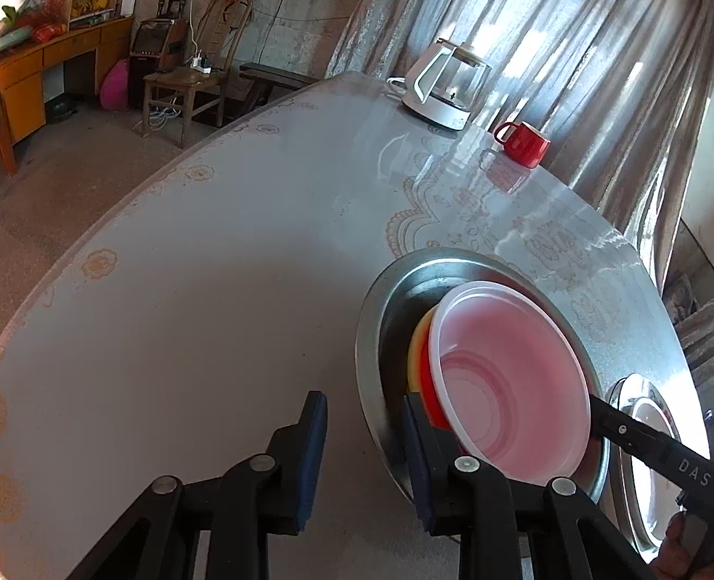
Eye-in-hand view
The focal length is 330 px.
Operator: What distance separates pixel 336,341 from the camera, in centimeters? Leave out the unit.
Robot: 19.0
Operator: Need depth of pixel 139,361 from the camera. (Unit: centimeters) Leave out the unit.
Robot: 13.9
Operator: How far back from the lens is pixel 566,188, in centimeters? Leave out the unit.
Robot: 71.3
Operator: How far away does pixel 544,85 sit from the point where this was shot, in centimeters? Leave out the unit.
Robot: 129.8
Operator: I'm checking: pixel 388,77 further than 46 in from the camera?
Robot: yes
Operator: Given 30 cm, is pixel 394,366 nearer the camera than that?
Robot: yes
